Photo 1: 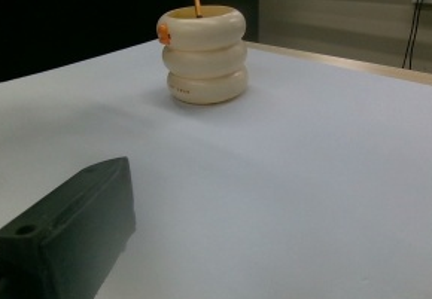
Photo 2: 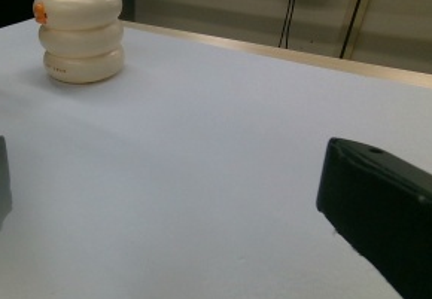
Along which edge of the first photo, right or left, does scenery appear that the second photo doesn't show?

Left

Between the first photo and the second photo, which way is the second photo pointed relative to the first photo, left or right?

Right

